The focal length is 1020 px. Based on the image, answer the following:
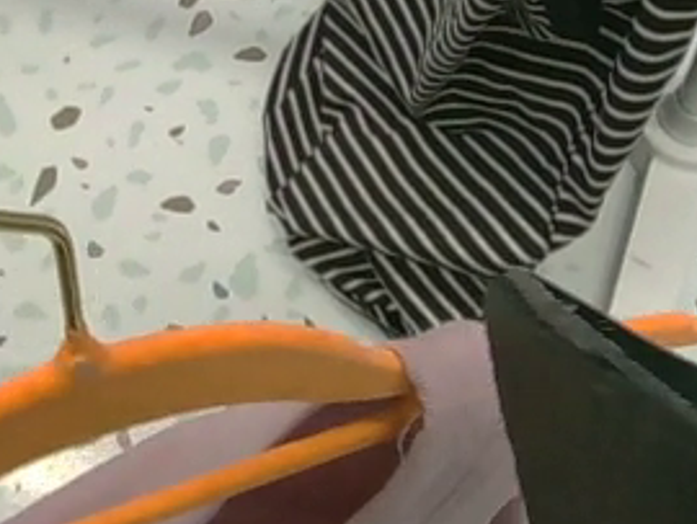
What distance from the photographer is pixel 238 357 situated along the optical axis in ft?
0.619

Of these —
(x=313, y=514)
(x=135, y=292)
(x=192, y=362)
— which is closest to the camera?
(x=192, y=362)

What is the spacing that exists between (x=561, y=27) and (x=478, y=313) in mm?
170

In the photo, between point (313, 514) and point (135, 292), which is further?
point (135, 292)

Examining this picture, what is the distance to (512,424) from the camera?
139mm

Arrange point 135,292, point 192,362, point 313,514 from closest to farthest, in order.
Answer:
point 192,362, point 313,514, point 135,292

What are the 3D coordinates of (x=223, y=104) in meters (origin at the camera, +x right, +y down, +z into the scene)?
(-0.073, -0.092, 0.584)

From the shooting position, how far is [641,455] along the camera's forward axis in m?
0.097

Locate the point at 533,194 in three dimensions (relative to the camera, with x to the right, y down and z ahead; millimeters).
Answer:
(78, -29, 446)

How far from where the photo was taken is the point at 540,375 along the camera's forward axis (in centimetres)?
12.6

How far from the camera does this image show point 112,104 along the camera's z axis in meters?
0.583

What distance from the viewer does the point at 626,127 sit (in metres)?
0.365

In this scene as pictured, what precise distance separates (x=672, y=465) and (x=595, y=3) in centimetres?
28.0

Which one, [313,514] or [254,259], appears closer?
[313,514]

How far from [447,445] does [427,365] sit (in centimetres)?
2.2

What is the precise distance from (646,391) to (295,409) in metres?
0.147

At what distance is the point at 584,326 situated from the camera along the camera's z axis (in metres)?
0.120

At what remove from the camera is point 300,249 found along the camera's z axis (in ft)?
1.711

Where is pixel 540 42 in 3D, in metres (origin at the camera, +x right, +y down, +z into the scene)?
(0.077, -0.089, 0.414)

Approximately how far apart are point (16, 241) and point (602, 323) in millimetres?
473

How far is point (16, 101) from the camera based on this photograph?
0.583 metres

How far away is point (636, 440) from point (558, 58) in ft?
1.097
